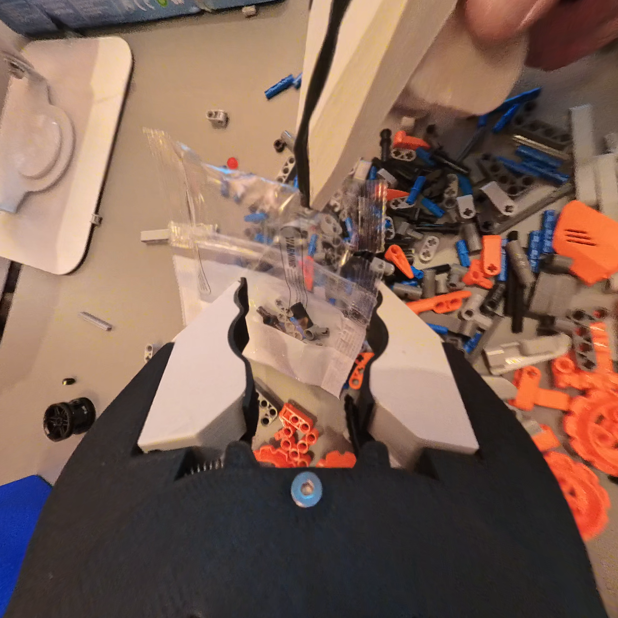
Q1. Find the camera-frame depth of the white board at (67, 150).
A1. approximately 24.3 cm

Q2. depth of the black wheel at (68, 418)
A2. approximately 20.7 cm

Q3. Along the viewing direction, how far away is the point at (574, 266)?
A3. approximately 13.2 cm

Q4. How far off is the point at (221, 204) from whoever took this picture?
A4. approximately 12.2 cm

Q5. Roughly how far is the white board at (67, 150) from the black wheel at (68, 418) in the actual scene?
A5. approximately 24.1 cm

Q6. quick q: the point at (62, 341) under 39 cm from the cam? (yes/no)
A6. yes

